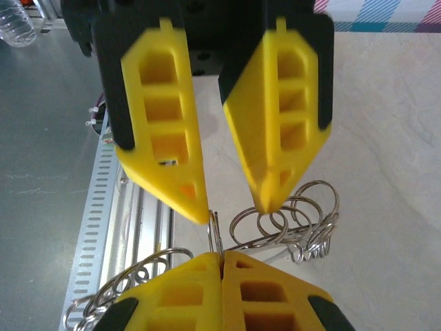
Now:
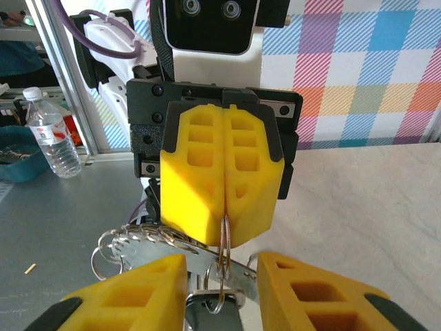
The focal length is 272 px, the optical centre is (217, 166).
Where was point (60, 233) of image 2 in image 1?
[18, 113]
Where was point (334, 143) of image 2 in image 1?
[346, 25]
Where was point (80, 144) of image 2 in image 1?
[31, 4]
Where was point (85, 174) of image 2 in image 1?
[43, 43]
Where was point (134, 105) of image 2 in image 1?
moved
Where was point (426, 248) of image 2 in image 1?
[417, 152]
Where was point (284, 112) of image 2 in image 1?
moved
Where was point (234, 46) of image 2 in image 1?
moved
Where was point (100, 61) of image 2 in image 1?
out of view
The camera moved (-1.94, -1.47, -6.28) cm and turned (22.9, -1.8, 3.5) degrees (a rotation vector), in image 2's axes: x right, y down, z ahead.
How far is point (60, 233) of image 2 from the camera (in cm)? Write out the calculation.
Match in image 1: (18, 113)
Lens distortion: small
With the camera's turn undone = (18, 113) rotated by (-22.9, 1.8, -3.5) degrees = (29, 235)
Disparity in x = 29 − 60 = -31 px
Pixels from centre = 29 − 217 = -188 px
Depth = (focal length × move right − pixels from centre × move ahead) / disparity = (272 × (-1.94) − (-188) × (-6.28)) / (-31) = (-527.68 − 1180.64) / (-31) = -1708.32 / (-31) = 55.1 cm
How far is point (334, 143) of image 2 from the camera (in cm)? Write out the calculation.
Match in image 1: (346, 25)
Lens distortion: small
With the camera's turn undone = (346, 25) rotated by (-22.9, 1.8, -3.5) degrees = (336, 137)
Disparity in y = 137 − 143 = -6 px, too small to triangulate
Depth ≈ 83.6 cm
